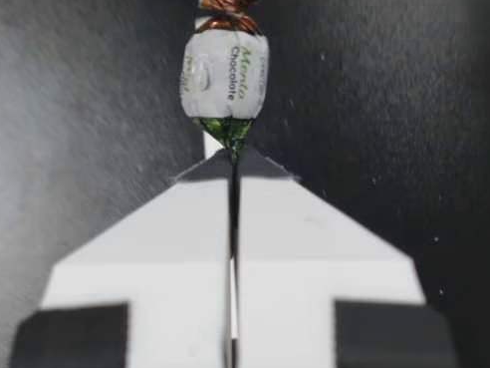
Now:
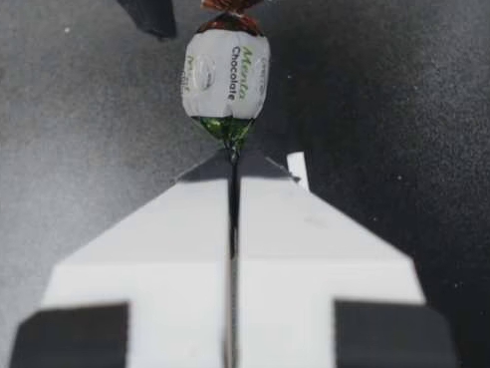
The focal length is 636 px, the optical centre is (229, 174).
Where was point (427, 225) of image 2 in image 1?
[350, 113]
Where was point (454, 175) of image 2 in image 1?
[384, 58]
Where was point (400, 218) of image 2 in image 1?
[321, 104]
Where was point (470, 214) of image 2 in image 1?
[398, 104]
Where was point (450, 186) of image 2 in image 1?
[379, 71]
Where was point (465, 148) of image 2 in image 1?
[399, 29]
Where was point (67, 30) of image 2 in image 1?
out of view
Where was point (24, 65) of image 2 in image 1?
out of view
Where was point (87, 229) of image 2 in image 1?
out of view
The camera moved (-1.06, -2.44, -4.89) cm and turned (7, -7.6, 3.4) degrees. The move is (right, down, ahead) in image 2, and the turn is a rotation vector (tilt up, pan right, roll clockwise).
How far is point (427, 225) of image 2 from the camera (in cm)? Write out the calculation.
Same point in image 1: (350, 113)
Lens distortion: small
Without the rotation = (350, 113) rotated by (-7, 7.6, -3.4) degrees = (438, 180)
Parallax in y = 180 - 225 = -45 px
Pixels from centre = 180 - 174 = 6 px
Depth = (focal length * move down - pixels from centre * move ahead) / parallax = (636 * (-2.44) - 6 * (-4.89)) / (-45) = (-1551.84 - (-29.34)) / (-45) = -1522.5 / (-45) = 33.8 cm
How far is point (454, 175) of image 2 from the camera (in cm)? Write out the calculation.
Same point in image 1: (384, 58)
Lens distortion: small
Without the rotation = (384, 58) rotated by (-7, 7.6, -3.4) degrees = (469, 122)
Parallax in y = 122 - 175 = -53 px
Pixels from centre = 122 - 174 = -52 px
Depth = (focal length * move down - pixels from centre * move ahead) / parallax = (636 * (-2.44) - (-52) * (-4.89)) / (-53) = (-1551.84 - 254.28) / (-53) = -1806.12 / (-53) = 34.1 cm
